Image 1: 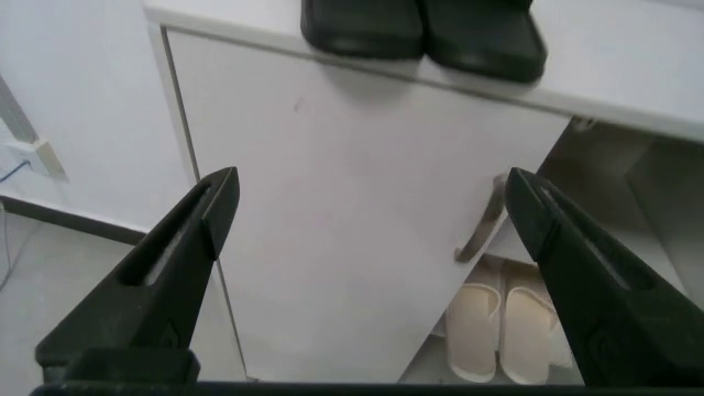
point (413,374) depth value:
64.1 centimeters
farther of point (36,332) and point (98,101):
point (36,332)
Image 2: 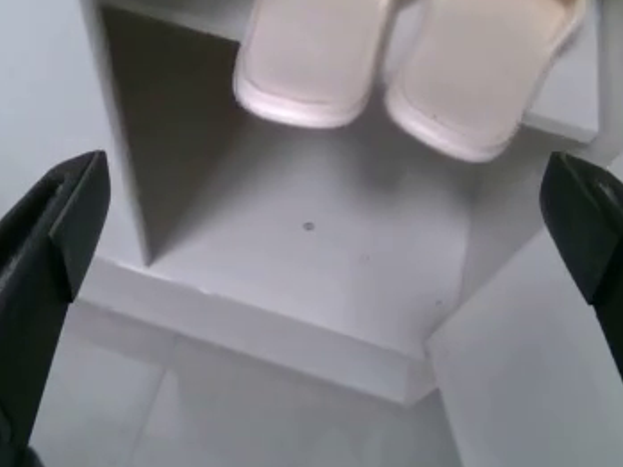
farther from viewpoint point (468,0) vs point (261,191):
point (261,191)
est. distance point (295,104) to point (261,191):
21.5 centimeters
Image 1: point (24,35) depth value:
44.2 centimeters
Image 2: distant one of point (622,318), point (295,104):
point (295,104)
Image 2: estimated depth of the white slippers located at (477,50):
32.3 centimeters
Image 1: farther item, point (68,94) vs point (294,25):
point (68,94)
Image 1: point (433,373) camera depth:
63.9 centimeters
